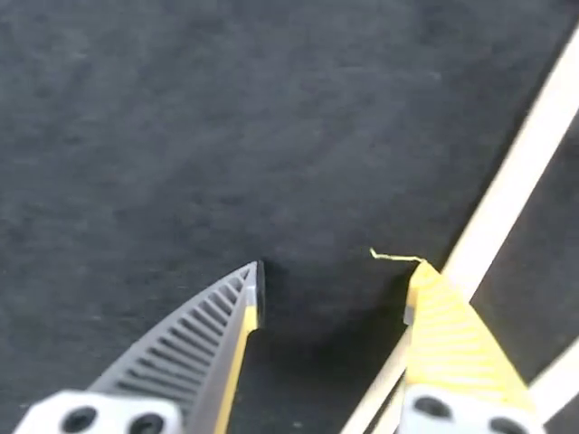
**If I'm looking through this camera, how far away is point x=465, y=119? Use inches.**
About 4.5 inches

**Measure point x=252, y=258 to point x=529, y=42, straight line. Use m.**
About 0.095 metres

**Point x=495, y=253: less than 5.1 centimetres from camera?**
No

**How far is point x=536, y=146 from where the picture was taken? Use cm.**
About 11.6 centimetres

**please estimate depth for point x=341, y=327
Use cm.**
About 13.4 centimetres

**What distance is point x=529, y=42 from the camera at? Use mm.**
About 107 millimetres

